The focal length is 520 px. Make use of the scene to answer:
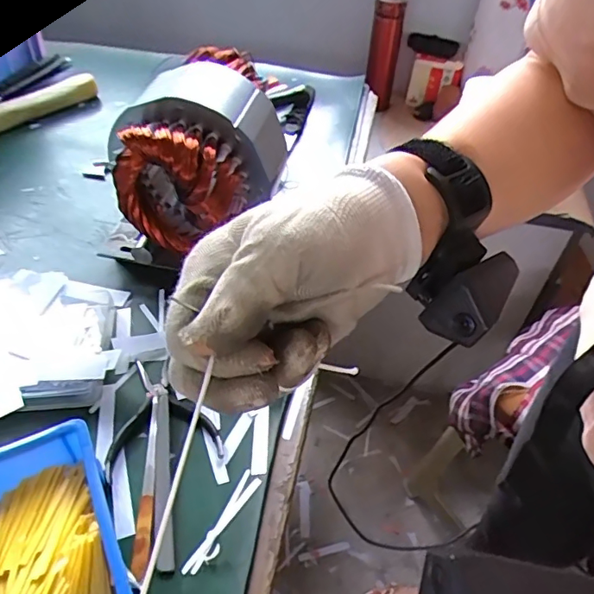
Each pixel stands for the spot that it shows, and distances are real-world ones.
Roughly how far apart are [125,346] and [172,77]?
255 mm

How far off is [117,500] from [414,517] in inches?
37.64

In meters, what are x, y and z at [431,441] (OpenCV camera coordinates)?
(0.349, 0.376, 1.340)

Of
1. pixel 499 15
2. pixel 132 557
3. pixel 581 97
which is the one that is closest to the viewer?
pixel 581 97

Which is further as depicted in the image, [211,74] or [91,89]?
[91,89]

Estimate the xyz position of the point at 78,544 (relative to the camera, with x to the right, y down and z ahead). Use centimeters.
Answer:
(-13.8, 15.6, 32.5)

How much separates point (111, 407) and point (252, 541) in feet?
0.545

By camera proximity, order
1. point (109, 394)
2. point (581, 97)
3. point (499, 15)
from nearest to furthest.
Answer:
point (581, 97), point (109, 394), point (499, 15)

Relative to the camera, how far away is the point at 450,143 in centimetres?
26.2

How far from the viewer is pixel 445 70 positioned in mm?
1253

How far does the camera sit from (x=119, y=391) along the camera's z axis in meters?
0.448

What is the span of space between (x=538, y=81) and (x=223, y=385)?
0.809 feet

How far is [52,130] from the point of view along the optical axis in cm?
77.7

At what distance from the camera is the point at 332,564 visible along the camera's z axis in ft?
3.593

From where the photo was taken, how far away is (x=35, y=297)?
0.481 m

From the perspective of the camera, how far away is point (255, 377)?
0.194 metres

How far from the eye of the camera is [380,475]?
4.048ft

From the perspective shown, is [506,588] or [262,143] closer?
[506,588]

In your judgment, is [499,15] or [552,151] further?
[499,15]

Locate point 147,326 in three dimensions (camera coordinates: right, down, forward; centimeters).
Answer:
(-14.8, 2.9, 51.0)

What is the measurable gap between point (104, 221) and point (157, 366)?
0.756ft

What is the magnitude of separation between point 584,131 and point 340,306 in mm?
197

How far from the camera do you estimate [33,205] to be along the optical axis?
2.059ft
